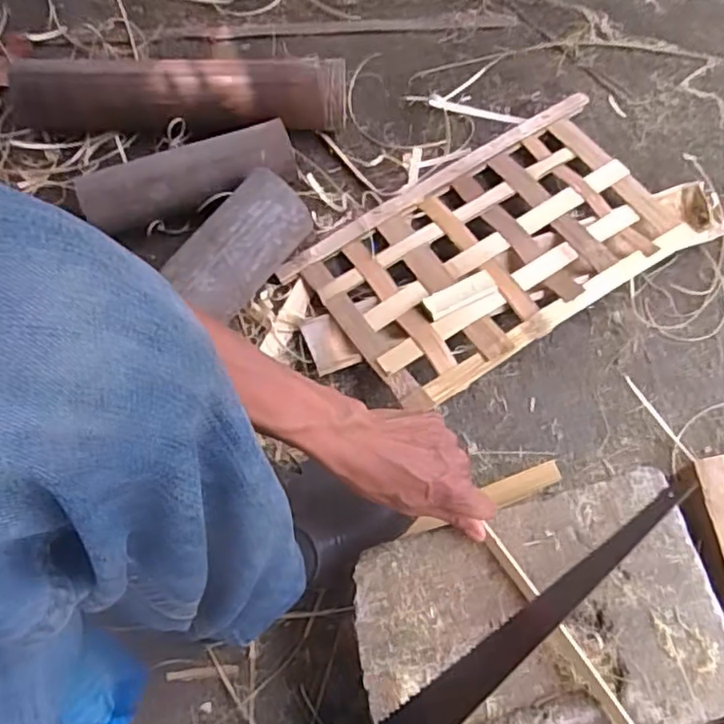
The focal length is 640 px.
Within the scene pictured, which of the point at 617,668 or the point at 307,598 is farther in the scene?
the point at 307,598

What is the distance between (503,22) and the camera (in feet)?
2.624

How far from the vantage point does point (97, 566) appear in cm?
18.4

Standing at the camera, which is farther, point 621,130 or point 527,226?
point 621,130

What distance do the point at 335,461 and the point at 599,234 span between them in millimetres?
405

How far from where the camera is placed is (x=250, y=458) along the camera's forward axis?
25.9 centimetres

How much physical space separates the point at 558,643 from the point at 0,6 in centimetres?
92.8

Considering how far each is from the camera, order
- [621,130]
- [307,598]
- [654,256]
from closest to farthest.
[307,598] < [654,256] < [621,130]

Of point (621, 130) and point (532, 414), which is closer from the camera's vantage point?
point (532, 414)

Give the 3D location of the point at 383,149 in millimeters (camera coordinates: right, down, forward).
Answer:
(26, -238, 742)

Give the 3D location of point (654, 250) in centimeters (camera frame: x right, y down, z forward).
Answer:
(29.6, -11.1, 64.0)

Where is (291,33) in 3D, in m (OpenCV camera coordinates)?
(-0.083, -0.392, 0.805)

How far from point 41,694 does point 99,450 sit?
0.140 m

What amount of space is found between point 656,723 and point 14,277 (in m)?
0.517

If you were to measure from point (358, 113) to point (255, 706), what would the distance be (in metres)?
0.633

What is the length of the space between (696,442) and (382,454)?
35.4cm

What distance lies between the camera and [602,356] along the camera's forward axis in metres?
0.655

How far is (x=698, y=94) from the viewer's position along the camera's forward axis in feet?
2.474

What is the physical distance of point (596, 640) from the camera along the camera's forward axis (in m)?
0.475

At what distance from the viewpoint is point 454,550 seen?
50.1 cm

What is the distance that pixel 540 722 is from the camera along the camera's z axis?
0.455 m

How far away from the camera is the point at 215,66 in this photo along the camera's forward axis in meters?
0.708

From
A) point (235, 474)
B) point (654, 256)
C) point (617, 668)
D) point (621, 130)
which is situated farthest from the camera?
point (621, 130)
